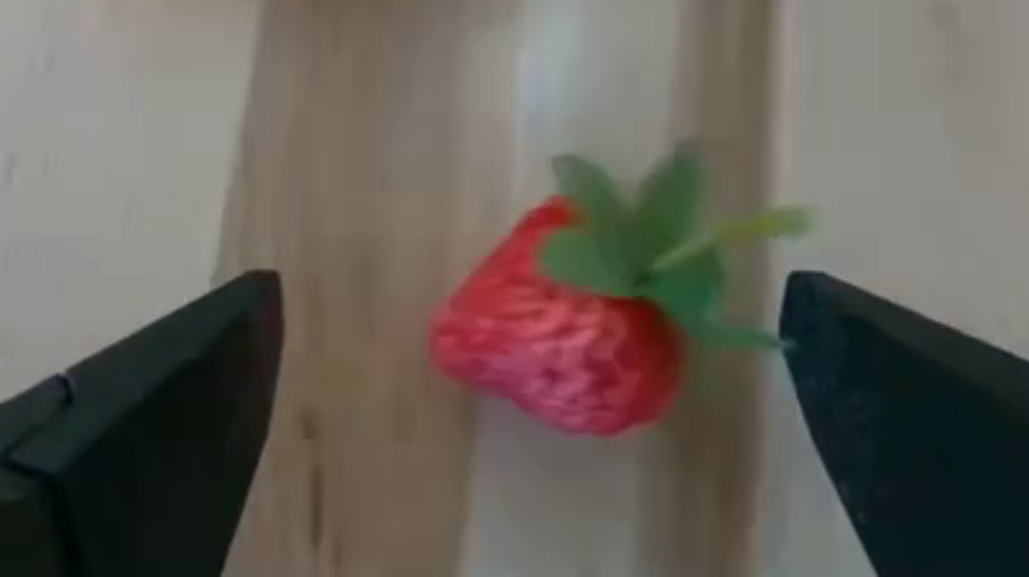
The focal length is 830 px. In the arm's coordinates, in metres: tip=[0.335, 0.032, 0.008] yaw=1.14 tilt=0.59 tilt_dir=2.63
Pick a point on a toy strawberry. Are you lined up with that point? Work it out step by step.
Toy strawberry: pixel (585, 317)
Where the gripper would land: (552, 316)
Offset right in the picture ≈ 0.004 m
Offset up in the picture ≈ 0.000 m
Picture right, in the arm's axes = (cos(yaw), sin(yaw)) = (cos(1.14), sin(1.14)) = (0.418, 0.909)
Picture up, in the arm's axes = (-sin(yaw), cos(yaw)) = (-0.909, 0.418)
Move = offset right × picture right + offset up × picture up = 0.004 × (0.418, 0.909) + 0.000 × (-0.909, 0.418) = (0.002, 0.004) m
Goal = tip + move = (0.335, 0.032) + (0.002, 0.004) = (0.337, 0.036) m
Length of the move = √(0.002² + 0.004²) = 0.004 m
Lined up (within 0.02 m)? 0.004 < 0.02, so yes
